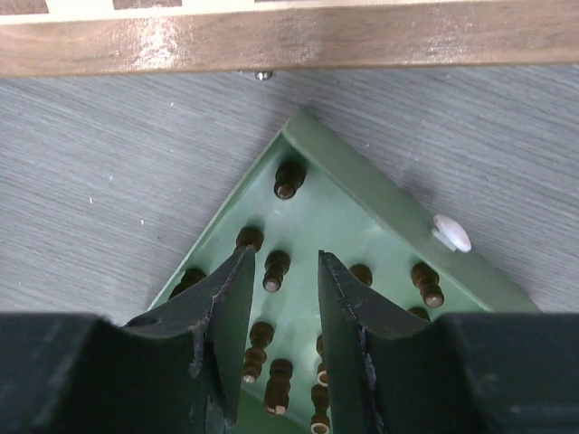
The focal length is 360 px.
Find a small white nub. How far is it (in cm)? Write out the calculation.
Pixel: (450, 234)
Edges: (434, 217), (468, 251)
Apparent span = √((468 − 434)² + (251 − 217)²) = 48 px
Real span ≈ 2.1 cm
Distance from the camera = focal length × real span ÷ apparent span = 360 × 2.1 ÷ 48 = 15.8 cm
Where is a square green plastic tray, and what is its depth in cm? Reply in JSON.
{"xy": [348, 212], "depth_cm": 20.3}
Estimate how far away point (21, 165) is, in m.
0.216
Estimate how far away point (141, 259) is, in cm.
23.5
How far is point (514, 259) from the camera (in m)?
0.204
